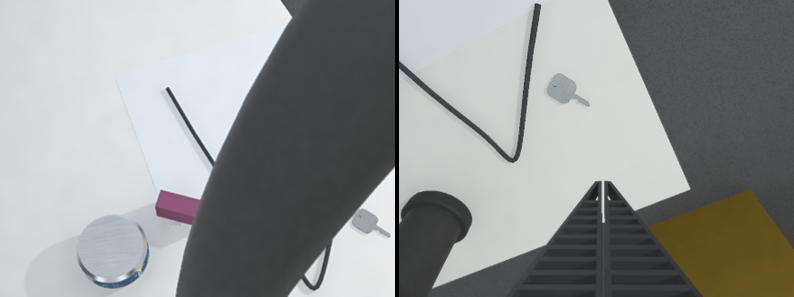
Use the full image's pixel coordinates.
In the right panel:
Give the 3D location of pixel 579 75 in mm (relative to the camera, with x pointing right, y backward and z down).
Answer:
(-19, -308, -76)

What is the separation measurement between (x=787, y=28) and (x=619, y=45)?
0.866 meters

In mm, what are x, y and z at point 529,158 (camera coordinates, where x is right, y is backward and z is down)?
(-85, -360, 14)

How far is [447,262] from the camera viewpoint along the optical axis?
1.515ft

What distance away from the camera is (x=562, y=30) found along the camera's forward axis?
0.286 meters

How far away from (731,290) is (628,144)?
84.8 cm

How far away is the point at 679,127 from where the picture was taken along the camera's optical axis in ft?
3.496

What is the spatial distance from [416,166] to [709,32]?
87.7cm

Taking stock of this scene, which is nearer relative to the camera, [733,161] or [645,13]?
[645,13]

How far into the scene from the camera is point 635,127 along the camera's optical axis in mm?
339

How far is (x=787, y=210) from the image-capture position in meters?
1.278

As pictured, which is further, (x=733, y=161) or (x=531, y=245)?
(x=733, y=161)

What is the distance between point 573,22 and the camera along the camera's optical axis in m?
0.283

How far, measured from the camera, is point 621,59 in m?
0.300

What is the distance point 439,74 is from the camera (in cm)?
30.6

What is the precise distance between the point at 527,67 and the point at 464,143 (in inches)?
5.09
